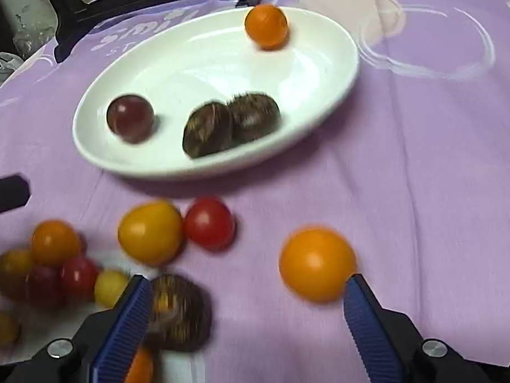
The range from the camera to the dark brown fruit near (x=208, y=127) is 21.6 centimetres.
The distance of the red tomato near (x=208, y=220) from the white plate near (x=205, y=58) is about 22.1 centimetres.
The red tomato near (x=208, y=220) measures 3.0 centimetres across.
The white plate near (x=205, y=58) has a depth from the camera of 34.6 centimetres.
